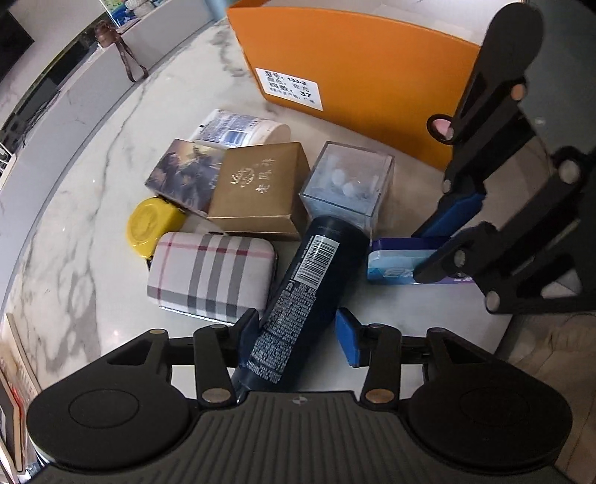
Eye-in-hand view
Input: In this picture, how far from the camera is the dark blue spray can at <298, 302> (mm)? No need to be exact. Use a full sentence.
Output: The range from the camera to the dark blue spray can at <298, 302> is 157 mm.
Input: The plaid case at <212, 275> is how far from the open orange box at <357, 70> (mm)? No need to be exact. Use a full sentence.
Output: The distance of the open orange box at <357, 70> from the plaid case at <212, 275> is about 174 mm.
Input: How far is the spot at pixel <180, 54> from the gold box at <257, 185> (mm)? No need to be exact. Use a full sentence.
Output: From the spot at pixel <180, 54> to the gold box at <257, 185> it is 400 mm.
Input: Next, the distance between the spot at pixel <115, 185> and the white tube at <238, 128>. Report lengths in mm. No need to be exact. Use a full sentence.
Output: The direct distance between the spot at pixel <115, 185> and the white tube at <238, 128> works out to 184 mm.
